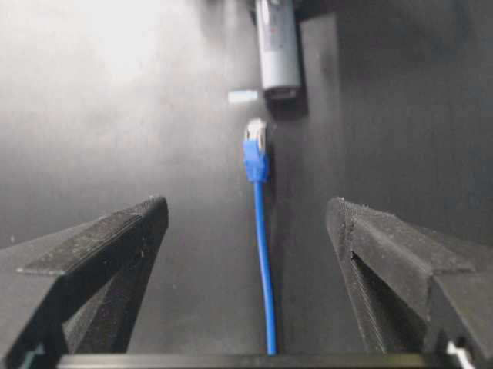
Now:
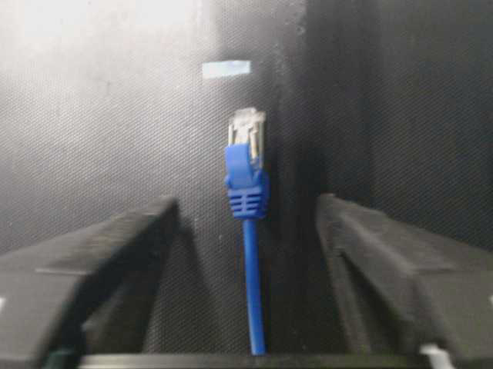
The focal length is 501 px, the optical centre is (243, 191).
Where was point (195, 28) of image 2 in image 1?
[223, 70]
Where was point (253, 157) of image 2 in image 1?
[260, 147]
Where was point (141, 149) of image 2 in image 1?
[191, 143]
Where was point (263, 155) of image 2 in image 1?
[265, 147]
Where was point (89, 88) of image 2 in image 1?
[159, 107]
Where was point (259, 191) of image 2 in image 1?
[263, 166]
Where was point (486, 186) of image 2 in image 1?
[394, 163]
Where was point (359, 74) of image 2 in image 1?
[321, 99]
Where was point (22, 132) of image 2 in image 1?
[119, 133]
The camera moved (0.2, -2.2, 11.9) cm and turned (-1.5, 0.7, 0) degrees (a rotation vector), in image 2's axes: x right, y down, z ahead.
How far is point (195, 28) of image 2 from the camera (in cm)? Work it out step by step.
Match in image 1: (223, 70)
Lens distortion: small
Corrected for the turn = (223, 70) rotated by (1.5, -0.7, 0) degrees = (217, 56)
Shift in y = 56 − 28 = 28 px
Pixels from centre = 56 − 191 = -135 px
Depth = (focal length × move down − pixels from centre × move ahead) ÷ shift = (501 × (-2.2) − (-135) × 11.9) ÷ 28 = (-1102.2 − (-1606.5)) ÷ 28 = 504.3 ÷ 28 = 18.0 cm
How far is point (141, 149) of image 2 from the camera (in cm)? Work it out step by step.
Match in image 1: (191, 143)
Lens distortion: small
Corrected for the turn = (191, 143) rotated by (1.5, -0.7, 0) degrees = (185, 130)
Shift in x = 185 − 141 = 44 px
Pixels from centre = 185 − 243 = -58 px
Depth = (focal length × move right − pixels from centre × move ahead) ÷ shift = (501 × 0.2 − (-58) × 11.9) ÷ 44 = (100.2 − (-690.2)) ÷ 44 = 790.4 ÷ 44 = 18.0 cm
